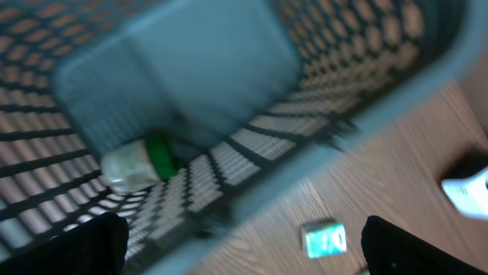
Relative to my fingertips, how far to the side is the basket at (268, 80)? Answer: 0.040 m right, approximately.
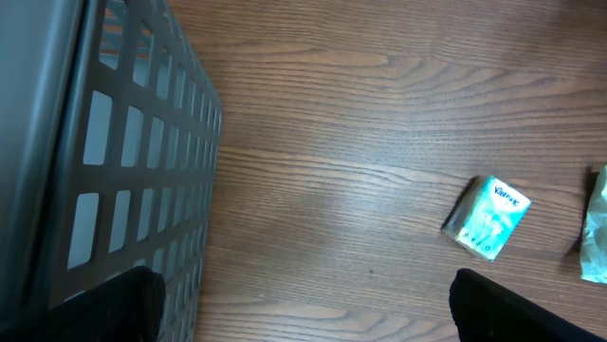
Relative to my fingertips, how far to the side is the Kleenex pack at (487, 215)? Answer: 0.184 m right, approximately.
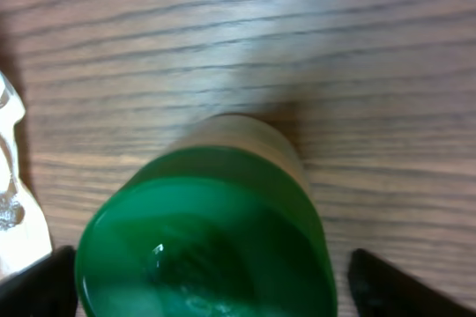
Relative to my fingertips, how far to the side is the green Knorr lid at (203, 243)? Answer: 0.004 m left, approximately.
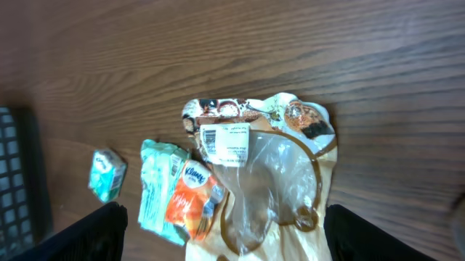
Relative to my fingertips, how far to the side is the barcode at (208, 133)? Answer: 0.021 m left, approximately.
